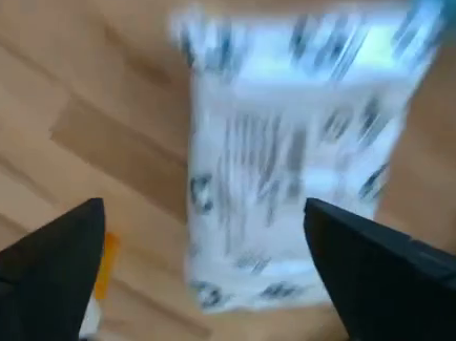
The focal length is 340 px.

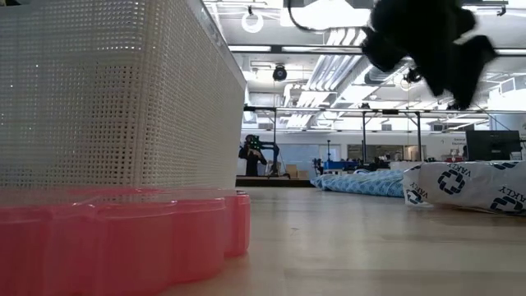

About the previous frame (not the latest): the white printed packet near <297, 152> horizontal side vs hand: Right.
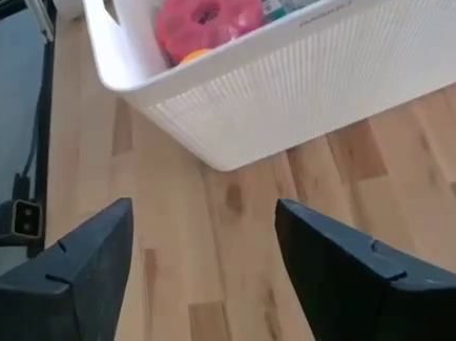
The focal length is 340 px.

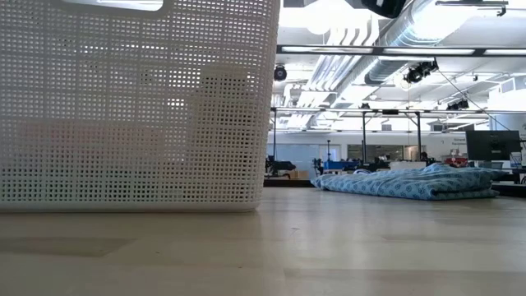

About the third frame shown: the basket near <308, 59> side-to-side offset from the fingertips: Right 0.072 m.
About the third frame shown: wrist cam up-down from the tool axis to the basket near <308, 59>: Up 0.036 m.
